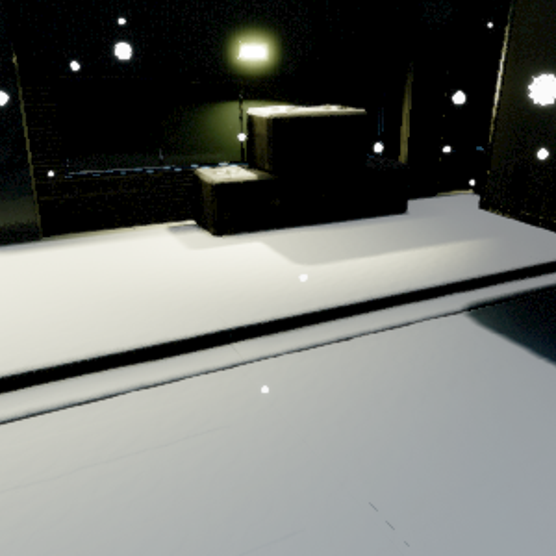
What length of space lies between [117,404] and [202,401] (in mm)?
776

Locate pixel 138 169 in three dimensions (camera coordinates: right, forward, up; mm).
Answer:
(-2312, 10279, 1833)

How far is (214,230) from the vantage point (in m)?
9.87

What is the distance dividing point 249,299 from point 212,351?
3.55 feet

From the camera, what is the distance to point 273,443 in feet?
16.6

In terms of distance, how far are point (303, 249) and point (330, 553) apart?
5830 mm

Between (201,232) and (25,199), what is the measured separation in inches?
105

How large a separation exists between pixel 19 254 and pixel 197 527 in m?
6.18

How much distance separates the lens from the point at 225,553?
398 cm

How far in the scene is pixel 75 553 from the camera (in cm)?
405

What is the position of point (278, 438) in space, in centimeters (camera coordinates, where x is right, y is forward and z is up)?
(3, 512, -137)

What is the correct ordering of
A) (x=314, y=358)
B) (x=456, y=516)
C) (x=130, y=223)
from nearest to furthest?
(x=456, y=516)
(x=314, y=358)
(x=130, y=223)

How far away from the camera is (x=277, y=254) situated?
9.02 meters

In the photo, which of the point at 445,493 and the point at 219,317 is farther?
the point at 219,317

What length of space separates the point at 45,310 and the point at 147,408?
89.3 inches

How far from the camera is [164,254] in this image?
29.7 feet

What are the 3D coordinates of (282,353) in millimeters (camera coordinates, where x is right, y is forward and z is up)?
(75, 6518, -819)

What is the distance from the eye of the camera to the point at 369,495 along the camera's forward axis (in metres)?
4.40

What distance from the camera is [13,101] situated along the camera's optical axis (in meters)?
8.96

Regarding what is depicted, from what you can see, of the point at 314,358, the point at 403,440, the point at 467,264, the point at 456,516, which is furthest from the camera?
the point at 467,264

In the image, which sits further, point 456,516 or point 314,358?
point 314,358

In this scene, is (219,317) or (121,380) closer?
(121,380)

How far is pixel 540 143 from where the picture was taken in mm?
6079
